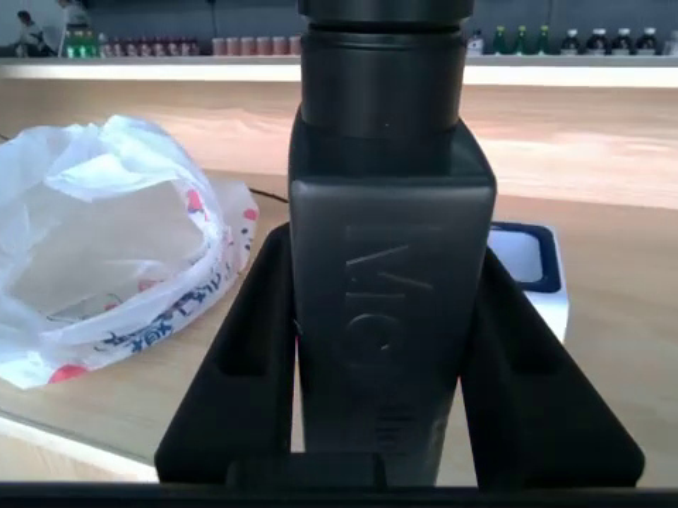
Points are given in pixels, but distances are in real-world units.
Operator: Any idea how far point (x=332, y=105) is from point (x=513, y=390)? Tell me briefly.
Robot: approx 5.7 cm
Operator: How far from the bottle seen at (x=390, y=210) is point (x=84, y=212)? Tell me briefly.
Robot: Around 46.8 cm.
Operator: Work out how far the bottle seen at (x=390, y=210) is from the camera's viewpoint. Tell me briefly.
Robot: 7.5 cm from the camera.
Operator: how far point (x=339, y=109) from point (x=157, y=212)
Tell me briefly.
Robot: About 43.6 cm.
